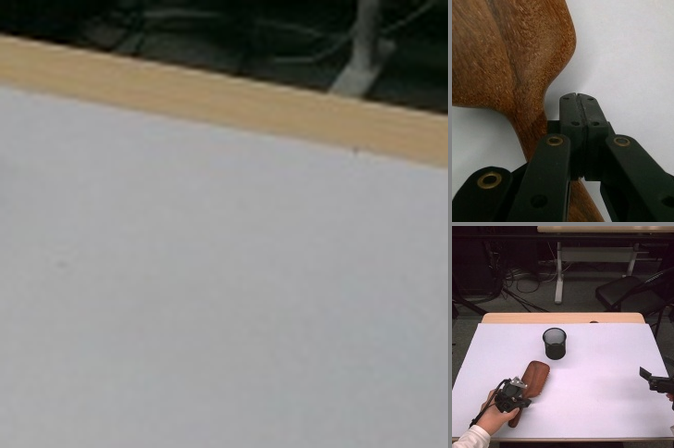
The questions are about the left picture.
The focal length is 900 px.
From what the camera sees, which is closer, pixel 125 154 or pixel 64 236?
pixel 64 236

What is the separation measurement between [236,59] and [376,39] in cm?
29.6

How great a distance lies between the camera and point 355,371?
36.2cm

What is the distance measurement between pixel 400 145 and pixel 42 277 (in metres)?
0.235

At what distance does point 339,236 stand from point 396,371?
86 millimetres

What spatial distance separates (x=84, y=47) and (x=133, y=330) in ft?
5.438

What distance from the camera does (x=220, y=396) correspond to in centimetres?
34.8

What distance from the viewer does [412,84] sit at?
72.19 inches

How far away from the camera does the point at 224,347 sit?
0.370 metres

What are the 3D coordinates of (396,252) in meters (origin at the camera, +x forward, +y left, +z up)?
(0.421, -0.076, -0.014)

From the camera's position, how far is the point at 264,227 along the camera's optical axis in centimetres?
43.4

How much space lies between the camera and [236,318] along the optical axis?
383 millimetres

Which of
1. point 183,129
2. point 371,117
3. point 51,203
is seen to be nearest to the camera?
point 51,203

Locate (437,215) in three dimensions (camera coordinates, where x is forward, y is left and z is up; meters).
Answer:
(0.444, -0.099, 0.003)

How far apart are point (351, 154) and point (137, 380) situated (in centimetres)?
19.3

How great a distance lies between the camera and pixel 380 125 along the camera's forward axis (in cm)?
55.3

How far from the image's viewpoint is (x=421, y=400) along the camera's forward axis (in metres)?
0.351

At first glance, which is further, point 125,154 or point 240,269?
point 125,154

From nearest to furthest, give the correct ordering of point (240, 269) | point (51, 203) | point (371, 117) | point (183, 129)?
1. point (240, 269)
2. point (51, 203)
3. point (183, 129)
4. point (371, 117)

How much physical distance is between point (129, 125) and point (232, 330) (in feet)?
0.572

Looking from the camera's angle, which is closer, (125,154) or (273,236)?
(273,236)

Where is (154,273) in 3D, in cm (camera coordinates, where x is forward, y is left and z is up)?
(40.5, 3.3, -2.3)

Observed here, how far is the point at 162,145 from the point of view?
49.0 centimetres
